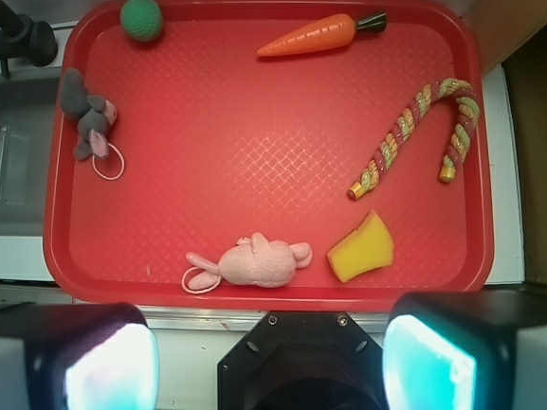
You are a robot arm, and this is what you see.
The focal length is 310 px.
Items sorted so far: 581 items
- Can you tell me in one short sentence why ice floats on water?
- Ice floats because it is less dense than liquid water.
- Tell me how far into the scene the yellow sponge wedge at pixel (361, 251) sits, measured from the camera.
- Roughly 29.0 centimetres
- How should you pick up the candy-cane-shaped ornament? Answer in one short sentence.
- I should grip it gently across its straight section, as it could be brittle.
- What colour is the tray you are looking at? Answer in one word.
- Red
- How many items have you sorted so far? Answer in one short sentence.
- I have sorted 581 items so far.
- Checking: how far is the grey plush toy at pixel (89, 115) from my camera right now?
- Roughly 29.2 centimetres
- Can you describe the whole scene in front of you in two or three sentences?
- I'm looking down at a tray holding several small items: a green textured ball, a toy carrot, a twisted candy-cane-shaped ornament, a yellow foam-like piece, and two plush mice, one grey and one pink. Part of a metal sink and a dark tap show at the left. My two gripper fingers, with bright glowing pale-blue areas, are at the bottom of the view.
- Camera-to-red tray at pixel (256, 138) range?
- Roughly 31.9 centimetres
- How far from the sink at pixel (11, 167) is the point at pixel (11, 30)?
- Roughly 14.7 centimetres
